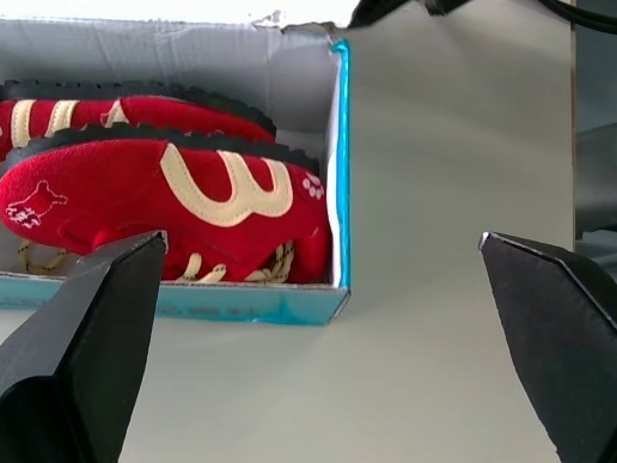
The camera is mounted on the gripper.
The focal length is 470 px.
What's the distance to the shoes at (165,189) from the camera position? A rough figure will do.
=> 20 cm
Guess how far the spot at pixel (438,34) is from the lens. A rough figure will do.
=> 33 cm
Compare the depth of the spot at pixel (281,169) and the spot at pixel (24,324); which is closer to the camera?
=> The spot at pixel (24,324)
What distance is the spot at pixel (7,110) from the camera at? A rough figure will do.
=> 22 cm
